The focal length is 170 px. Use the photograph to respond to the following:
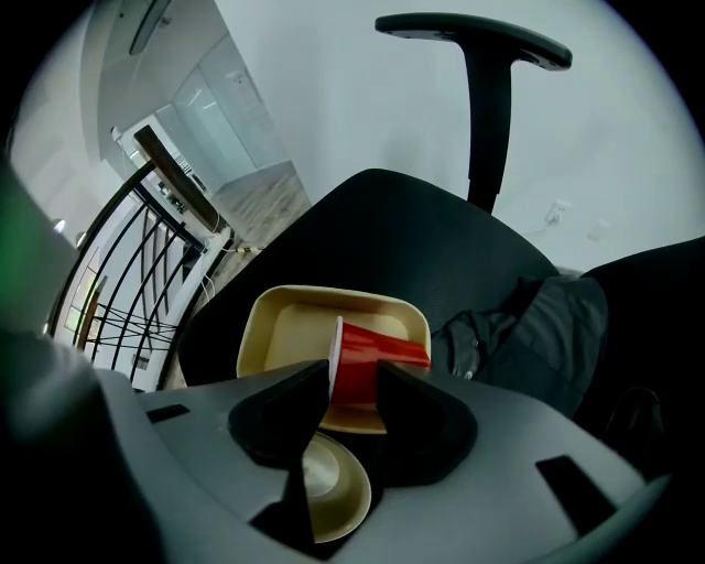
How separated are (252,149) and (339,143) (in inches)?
124.14

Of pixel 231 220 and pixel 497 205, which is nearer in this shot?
pixel 497 205

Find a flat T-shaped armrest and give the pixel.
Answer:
(473,33)

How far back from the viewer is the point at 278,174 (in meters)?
2.091

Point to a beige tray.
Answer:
(288, 325)

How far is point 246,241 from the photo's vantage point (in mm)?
1352

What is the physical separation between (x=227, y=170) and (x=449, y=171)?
4.293 m

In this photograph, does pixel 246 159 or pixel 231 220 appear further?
pixel 246 159

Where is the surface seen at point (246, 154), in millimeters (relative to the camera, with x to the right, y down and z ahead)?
(-1944, -2381, 2392)

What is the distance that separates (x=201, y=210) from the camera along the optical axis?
112.0cm

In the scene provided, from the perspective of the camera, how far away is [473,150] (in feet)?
0.533

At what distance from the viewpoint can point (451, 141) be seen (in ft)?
1.122

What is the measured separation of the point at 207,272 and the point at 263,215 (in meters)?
0.771

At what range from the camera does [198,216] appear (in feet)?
3.707

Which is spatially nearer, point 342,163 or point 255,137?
point 342,163

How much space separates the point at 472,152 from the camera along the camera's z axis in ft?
0.545

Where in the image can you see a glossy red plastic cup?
[386,354]

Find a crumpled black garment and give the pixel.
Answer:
(530, 321)

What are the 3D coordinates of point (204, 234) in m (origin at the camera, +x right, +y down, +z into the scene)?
(-1.517, -0.492, 1.384)

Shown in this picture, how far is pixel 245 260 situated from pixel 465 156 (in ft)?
4.858

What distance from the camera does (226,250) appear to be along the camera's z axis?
133.5 cm
